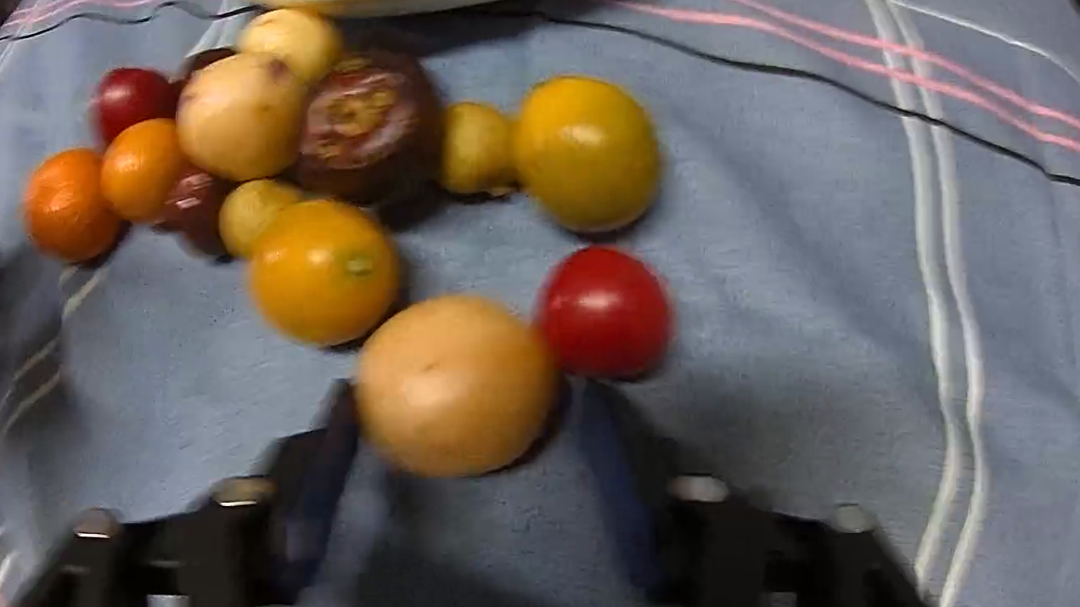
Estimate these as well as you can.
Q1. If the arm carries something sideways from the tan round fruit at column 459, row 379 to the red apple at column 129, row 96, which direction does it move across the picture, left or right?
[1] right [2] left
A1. [2] left

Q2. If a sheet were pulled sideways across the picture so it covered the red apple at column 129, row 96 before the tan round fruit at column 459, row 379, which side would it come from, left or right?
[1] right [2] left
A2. [2] left

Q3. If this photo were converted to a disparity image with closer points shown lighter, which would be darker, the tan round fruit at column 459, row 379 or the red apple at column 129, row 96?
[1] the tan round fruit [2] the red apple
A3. [2] the red apple

